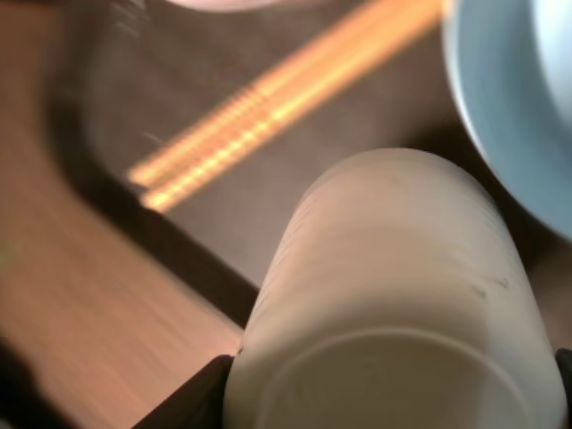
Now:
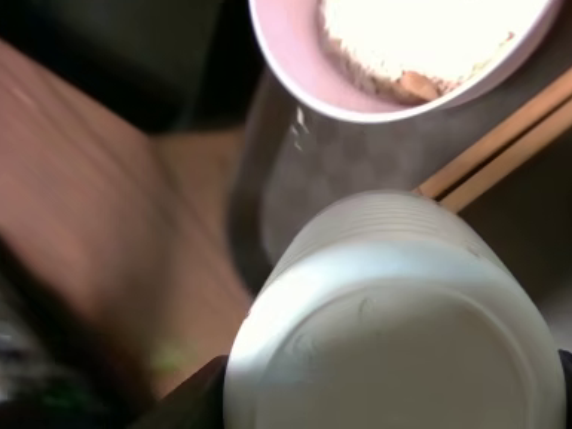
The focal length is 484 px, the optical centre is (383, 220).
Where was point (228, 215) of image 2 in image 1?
[43, 103]
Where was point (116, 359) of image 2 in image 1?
out of view
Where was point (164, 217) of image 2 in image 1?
out of view
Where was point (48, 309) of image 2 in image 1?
out of view
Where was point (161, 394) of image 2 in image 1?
out of view
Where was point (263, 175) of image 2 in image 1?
[87, 60]
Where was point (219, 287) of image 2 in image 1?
[40, 185]
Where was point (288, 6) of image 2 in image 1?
out of view
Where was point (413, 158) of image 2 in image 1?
[254, 54]
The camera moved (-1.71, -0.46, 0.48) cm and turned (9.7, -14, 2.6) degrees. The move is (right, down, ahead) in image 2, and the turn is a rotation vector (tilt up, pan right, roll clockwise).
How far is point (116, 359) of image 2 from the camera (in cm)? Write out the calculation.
In image 1: out of view, so can't triangulate
Depth ≈ 32.0 cm
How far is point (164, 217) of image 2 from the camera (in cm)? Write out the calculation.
In image 1: out of view, so can't triangulate
Depth ≈ 29.0 cm
